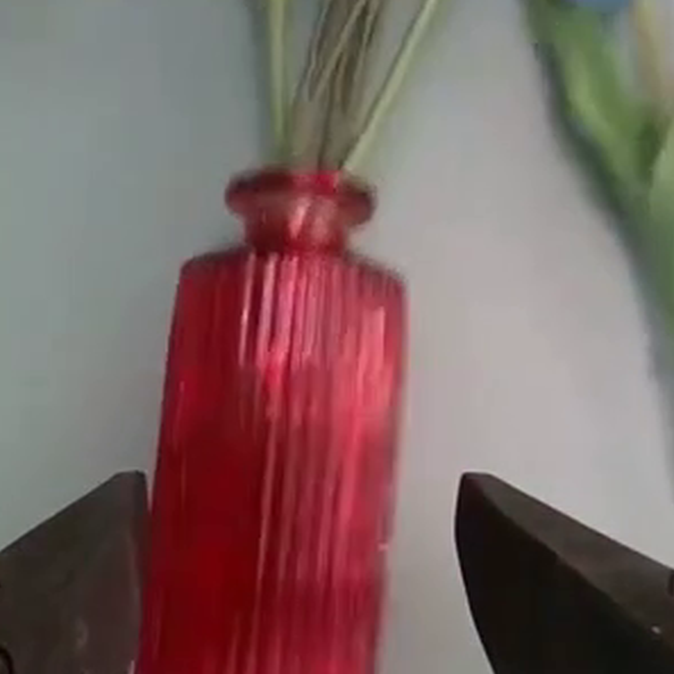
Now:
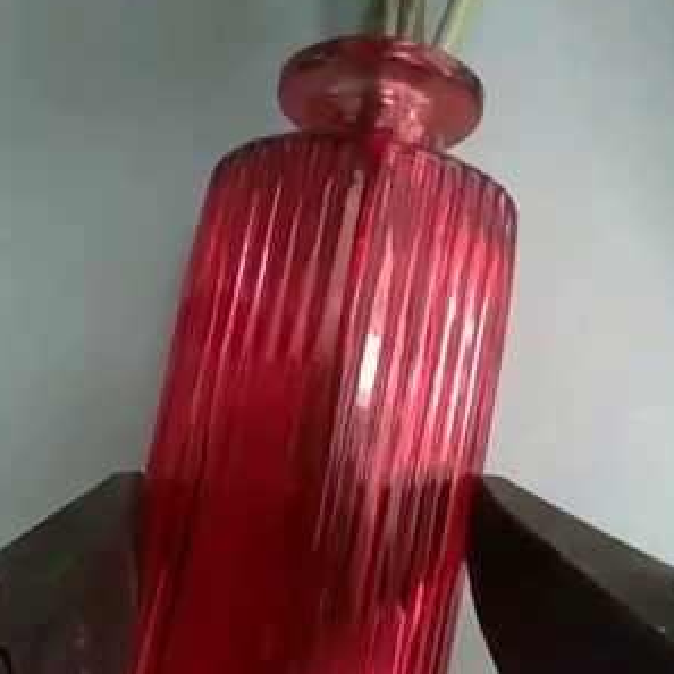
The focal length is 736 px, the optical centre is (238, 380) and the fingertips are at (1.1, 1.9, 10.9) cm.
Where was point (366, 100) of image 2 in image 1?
[284, 218]
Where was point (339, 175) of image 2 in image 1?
[268, 279]
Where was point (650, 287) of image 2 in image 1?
[523, 312]
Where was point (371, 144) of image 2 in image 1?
[289, 253]
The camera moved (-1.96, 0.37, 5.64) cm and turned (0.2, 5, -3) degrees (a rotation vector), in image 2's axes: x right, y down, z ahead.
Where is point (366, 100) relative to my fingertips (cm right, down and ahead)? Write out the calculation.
In image 1: (284, 218)
Lens distortion: small
Corrected for the turn = (284, 218) rotated by (-0.2, -5, 3) degrees = (228, 222)
Parallax in x = 228 - 366 = -138 px
Pixels from centre = 228 - 238 = -10 px
Depth = (focal length × move right - pixels from centre × move ahead) / parallax = (736 × (-1.96) - (-10) × 5.64) / (-138) = (-1442.56 - (-56.4)) / (-138) = -1386.16 / (-138) = 10.0 cm
Right of the camera = (x - centre x) × depth / focal length = (366 - 238) × 10.0 / 736 = 1.7 cm
Down from the camera = (y - centre y) × depth / focal length = (100 - 380) × 10.0 / 736 = -3.8 cm
Offset = (right, down, depth) - fingertips = (1.7, -3.8, 10.0) - (1.1, 1.9, 10.9) = (0.6, -5.7, -0.9) cm
If I closed now, would that point be between the fingertips? no
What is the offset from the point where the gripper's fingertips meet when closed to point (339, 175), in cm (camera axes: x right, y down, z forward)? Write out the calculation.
In image 1: (268, 279)
Lens distortion: small
Corrected for the turn = (268, 279) rotated by (-0.2, -5, 3) degrees = (209, 282)
Parallax in x = 209 - 339 = -130 px
Pixels from centre = 209 - 238 = -29 px
Depth = (focal length × move right - pixels from centre × move ahead) / parallax = (736 × (-1.96) - (-29) × 5.64) / (-130) = (-1442.56 - (-163.56)) / (-130) = -1279 / (-130) = 9.8 cm
Right of the camera = (x - centre x) × depth / focal length = (339 - 238) × 9.8 / 736 = 1.3 cm
Down from the camera = (y - centre y) × depth / focal length = (175 - 380) × 9.8 / 736 = -2.7 cm
Offset = (right, down, depth) - fingertips = (1.3, -2.7, 9.8) - (1.1, 1.9, 10.9) = (0.2, -4.6, -1.1) cm
If I closed now, would that point be between the fingertips? no
